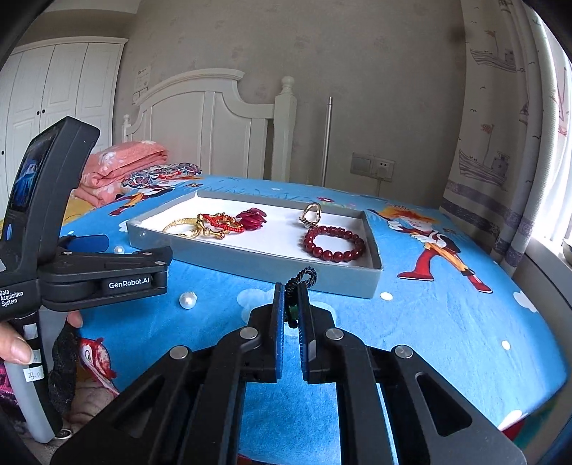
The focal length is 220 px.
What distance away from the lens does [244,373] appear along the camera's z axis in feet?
0.203

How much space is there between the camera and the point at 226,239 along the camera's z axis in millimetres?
272

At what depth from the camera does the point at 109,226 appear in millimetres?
285

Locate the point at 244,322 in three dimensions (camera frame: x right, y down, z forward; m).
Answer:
(-0.032, 0.067, 0.156)

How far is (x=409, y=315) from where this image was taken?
166 millimetres

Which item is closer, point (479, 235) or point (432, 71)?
point (479, 235)

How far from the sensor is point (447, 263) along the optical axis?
255mm

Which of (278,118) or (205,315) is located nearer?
(205,315)

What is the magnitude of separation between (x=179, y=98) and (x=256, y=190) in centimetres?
103.0

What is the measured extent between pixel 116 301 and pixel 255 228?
21.5 cm

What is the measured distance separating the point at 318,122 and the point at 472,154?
61.4cm

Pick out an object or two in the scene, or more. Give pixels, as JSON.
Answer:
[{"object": "curtain", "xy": [503, 142]}]

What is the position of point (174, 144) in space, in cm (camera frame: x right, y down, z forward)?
(-67.5, -53.7, 115.1)

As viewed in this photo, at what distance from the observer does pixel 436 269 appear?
9.46 inches

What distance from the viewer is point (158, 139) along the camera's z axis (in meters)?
1.203

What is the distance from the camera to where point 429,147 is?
2.263 feet

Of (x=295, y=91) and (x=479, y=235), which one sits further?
(x=295, y=91)

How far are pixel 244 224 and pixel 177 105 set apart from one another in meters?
1.220
